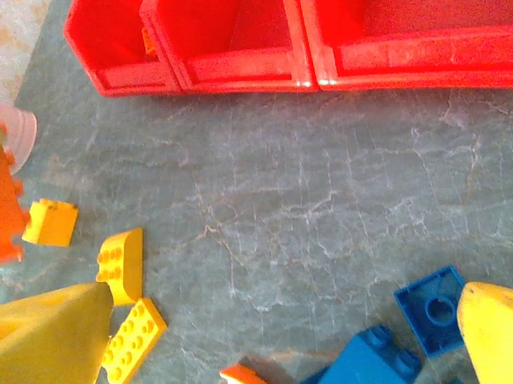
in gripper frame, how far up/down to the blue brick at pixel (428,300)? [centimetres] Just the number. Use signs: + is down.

5.5

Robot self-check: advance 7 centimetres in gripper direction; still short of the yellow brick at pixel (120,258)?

yes

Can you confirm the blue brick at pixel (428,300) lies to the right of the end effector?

yes

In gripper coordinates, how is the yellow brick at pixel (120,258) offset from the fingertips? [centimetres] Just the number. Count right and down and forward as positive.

-13.7, 11.8, 15.4

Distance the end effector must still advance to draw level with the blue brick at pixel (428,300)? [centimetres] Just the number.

5.1

